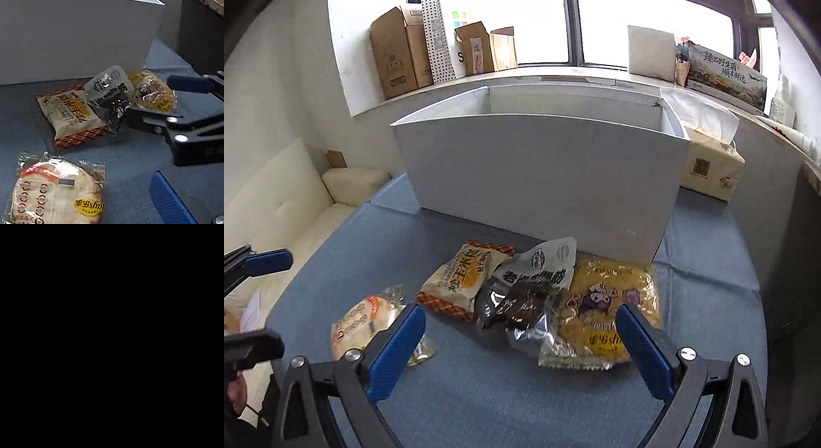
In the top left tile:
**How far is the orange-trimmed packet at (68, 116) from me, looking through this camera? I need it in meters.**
0.238

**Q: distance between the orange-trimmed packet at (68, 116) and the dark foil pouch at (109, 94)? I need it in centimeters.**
7.1

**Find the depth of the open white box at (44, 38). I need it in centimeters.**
24.8

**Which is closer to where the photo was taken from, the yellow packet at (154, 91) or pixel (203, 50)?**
yellow packet at (154, 91)

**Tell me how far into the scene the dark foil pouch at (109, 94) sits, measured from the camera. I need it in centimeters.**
28.9

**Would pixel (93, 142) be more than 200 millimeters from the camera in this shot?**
yes

